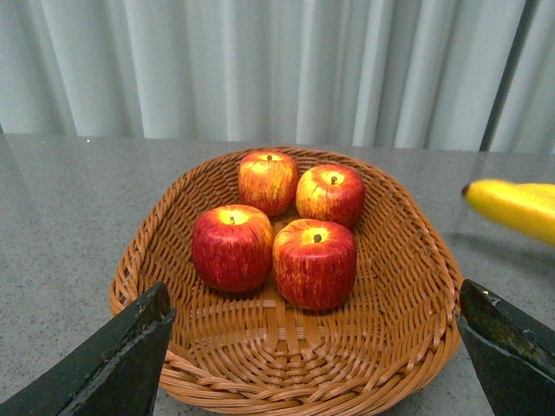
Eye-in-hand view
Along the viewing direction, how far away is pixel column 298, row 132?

66.4cm.

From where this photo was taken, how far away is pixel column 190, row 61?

63.6cm.

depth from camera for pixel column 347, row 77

63.2cm.

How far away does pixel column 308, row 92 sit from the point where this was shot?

62.0cm.

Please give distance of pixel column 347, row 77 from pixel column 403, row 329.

51.3cm.

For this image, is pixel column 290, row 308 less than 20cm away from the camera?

No.

